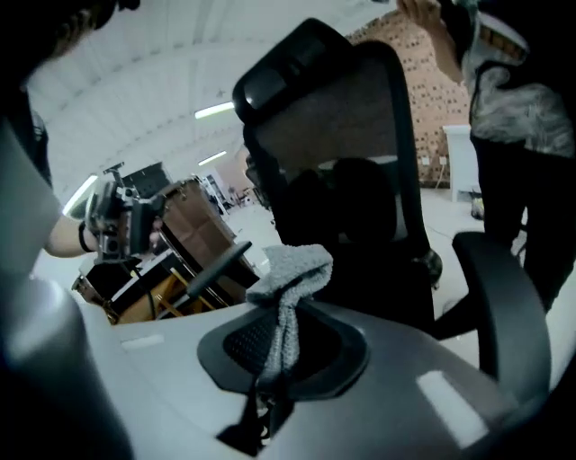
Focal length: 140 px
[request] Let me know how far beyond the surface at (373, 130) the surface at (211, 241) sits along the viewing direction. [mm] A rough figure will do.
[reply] Roughly 571 mm.
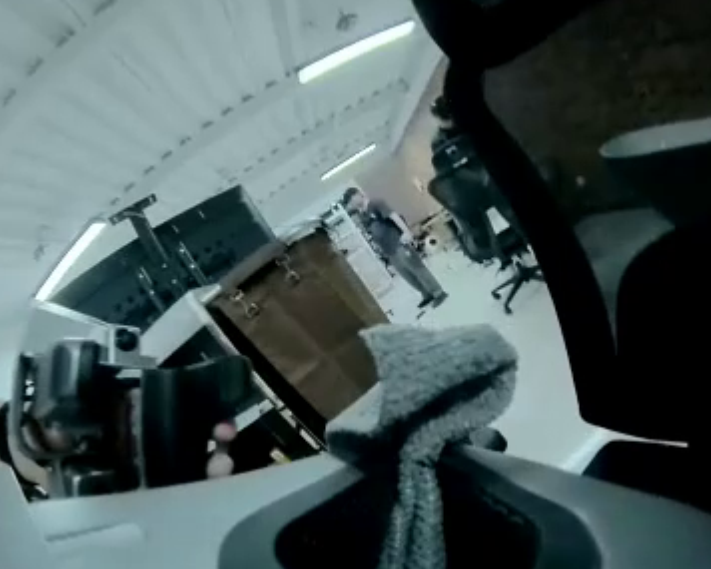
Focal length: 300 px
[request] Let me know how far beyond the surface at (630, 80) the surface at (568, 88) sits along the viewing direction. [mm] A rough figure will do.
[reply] Roughly 47 mm.
